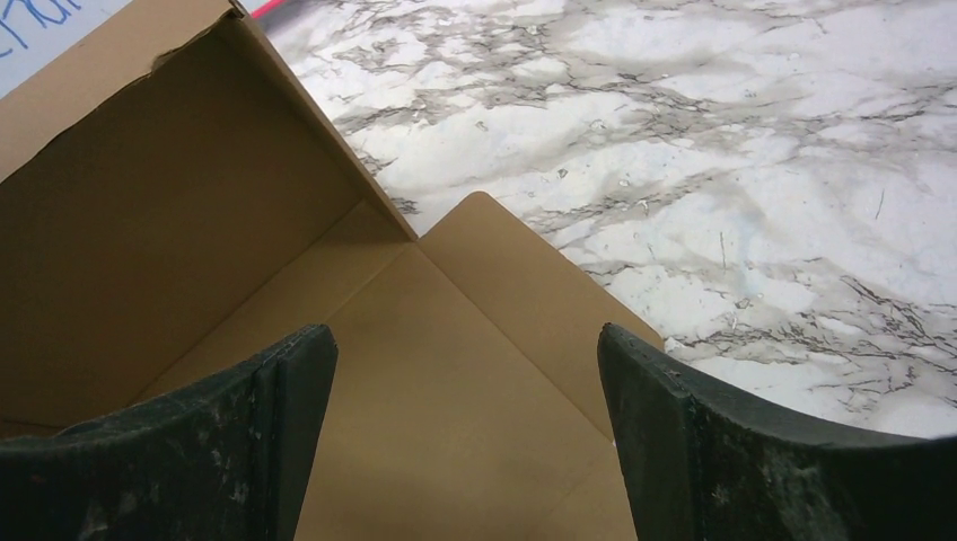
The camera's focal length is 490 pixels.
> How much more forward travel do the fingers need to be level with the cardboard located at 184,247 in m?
0.114 m
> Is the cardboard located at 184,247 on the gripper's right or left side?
left
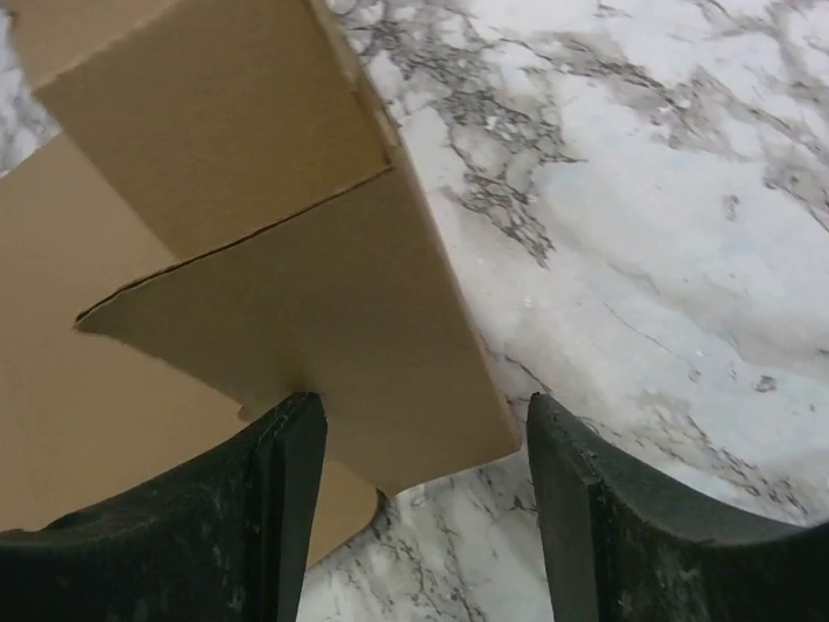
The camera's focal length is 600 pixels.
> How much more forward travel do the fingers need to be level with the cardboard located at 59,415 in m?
0.097 m
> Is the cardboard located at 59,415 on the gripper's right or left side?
left
